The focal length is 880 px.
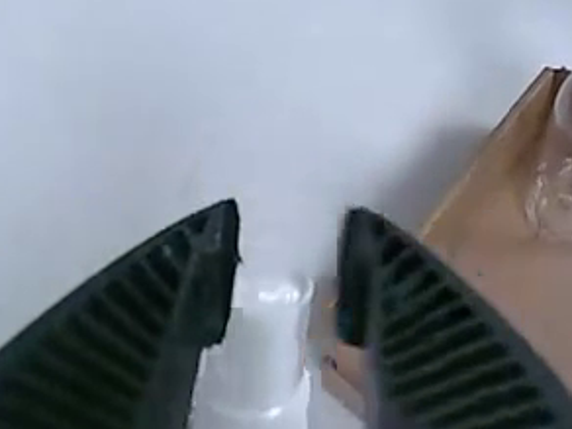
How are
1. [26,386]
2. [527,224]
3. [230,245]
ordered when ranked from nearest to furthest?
[26,386]
[230,245]
[527,224]

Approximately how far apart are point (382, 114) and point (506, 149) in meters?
0.070

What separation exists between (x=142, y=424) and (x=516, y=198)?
328 mm

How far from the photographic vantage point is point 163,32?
456mm

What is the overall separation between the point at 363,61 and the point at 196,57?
85 mm

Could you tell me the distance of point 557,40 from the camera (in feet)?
1.445

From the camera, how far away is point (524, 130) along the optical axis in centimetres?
38.5

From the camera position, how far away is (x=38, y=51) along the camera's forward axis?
17.98 inches

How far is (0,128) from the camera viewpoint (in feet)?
1.436

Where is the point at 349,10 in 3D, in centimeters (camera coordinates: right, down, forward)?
(3.4, -10.7, 45.6)

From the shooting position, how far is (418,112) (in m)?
0.426

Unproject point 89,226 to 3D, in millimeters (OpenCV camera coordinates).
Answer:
(-90, 5, 410)

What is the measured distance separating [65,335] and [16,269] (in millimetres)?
313

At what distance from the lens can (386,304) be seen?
0.369ft

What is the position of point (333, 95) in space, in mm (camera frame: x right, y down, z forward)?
(24, -59, 433)

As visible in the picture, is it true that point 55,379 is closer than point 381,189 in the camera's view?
Yes

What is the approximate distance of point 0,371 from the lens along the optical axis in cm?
9.9

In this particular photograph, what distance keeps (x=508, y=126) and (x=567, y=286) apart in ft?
0.242

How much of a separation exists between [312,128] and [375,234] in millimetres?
300

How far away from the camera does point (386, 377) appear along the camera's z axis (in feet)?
0.328

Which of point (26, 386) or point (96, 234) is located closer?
point (26, 386)

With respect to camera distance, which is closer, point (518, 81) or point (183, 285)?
point (183, 285)

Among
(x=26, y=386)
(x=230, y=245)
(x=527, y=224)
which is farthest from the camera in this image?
(x=527, y=224)
